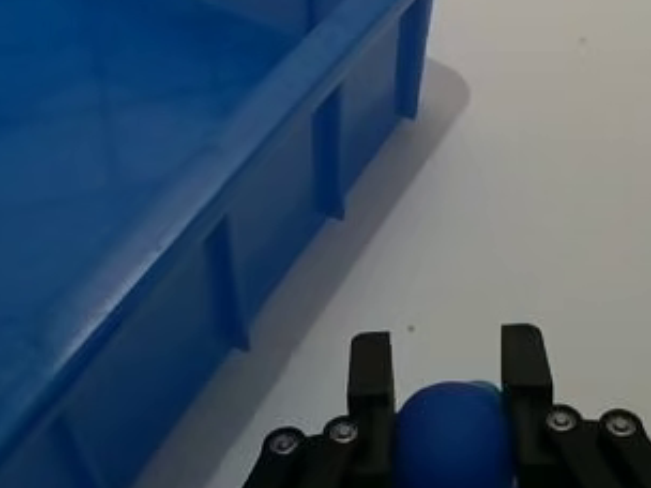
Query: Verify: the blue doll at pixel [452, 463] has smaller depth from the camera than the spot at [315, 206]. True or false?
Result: true
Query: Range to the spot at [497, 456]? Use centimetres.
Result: 15.4 centimetres
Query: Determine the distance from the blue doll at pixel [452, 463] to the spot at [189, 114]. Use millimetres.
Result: 149 millimetres
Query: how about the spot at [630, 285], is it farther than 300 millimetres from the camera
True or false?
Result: false
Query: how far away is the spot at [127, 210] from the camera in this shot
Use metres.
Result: 0.240 metres
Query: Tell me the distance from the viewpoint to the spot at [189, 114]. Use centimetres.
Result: 26.4 centimetres
